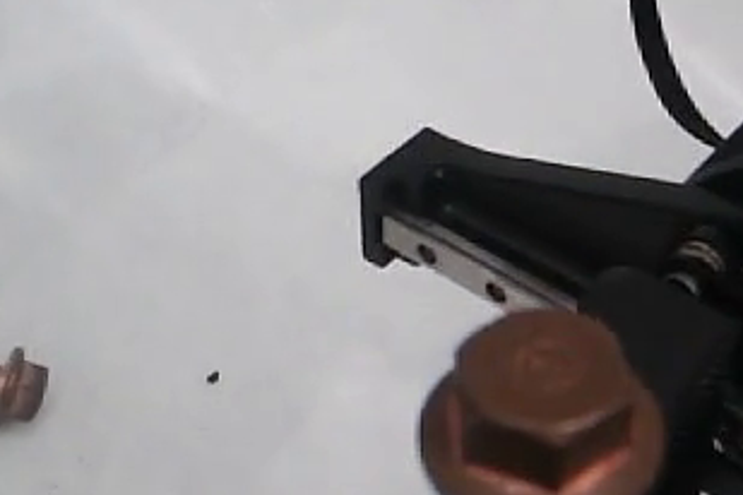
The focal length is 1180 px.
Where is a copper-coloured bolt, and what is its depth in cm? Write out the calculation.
Position in the image: (544, 428)
Edge pixels: (442, 492), (631, 372)
Span in the image = sqrt((631 - 442)^2 + (492 - 372)^2) = 224 px
Real span: about 1.8 cm
Distance = focal length * real span / span in the image = 1180 * 1.8 / 224 = 9.5 cm
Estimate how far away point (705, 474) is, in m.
0.190
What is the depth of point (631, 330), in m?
0.176
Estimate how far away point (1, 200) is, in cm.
33.9
